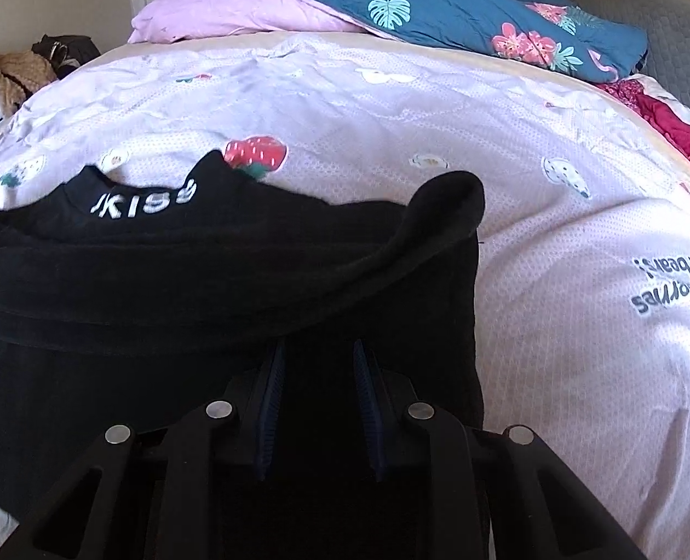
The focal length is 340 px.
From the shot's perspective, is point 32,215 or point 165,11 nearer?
point 32,215

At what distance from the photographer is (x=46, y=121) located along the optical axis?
34.0 cm

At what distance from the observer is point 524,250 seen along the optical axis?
19.4 centimetres

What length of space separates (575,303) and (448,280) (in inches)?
4.03

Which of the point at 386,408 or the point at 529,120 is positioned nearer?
the point at 386,408

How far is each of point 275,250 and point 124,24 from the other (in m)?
3.455

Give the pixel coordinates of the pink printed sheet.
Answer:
(513, 243)

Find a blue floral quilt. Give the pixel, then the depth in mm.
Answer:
(459, 18), 611 mm

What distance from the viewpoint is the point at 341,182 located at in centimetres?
23.7

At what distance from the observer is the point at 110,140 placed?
0.285m

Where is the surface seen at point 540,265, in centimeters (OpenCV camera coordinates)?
(12.5, -0.8, 18.9)

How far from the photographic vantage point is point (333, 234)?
179 mm

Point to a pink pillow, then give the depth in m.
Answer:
(234,13), 0.732 m

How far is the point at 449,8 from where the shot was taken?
602 millimetres

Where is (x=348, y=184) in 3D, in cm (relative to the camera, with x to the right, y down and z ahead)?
(0.3, -6.9, 23.6)

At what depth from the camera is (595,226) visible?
209 mm

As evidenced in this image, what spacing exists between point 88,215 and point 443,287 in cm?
24.8

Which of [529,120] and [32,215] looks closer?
[32,215]

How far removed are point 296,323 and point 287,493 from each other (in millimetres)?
69

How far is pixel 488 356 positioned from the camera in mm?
152
